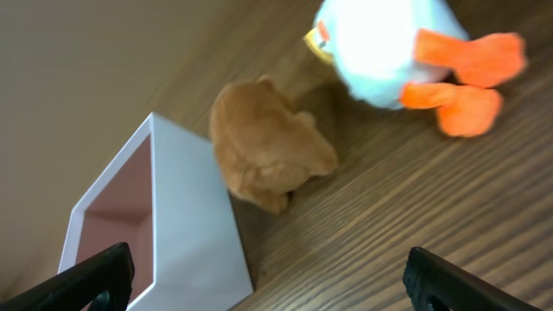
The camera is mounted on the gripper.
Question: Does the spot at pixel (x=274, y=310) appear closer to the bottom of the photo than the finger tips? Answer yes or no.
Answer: yes

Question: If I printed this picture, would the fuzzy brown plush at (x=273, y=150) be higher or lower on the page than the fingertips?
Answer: higher

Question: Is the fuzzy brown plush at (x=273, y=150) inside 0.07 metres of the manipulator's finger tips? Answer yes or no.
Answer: no

